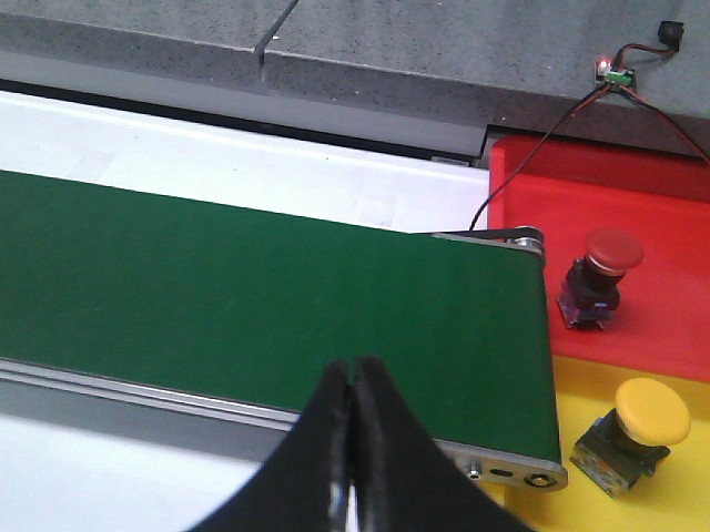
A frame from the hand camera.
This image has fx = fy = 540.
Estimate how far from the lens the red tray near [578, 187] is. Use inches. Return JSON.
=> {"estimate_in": 21.1}
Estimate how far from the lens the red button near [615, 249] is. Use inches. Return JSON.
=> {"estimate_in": 14.7}
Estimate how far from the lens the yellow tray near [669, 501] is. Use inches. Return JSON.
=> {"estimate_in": 13.2}
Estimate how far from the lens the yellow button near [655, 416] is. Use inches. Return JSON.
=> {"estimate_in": 11.4}
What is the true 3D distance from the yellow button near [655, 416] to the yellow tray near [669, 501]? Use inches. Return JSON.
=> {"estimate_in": 3.4}
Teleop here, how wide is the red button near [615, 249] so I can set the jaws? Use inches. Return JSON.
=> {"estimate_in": 1.4}
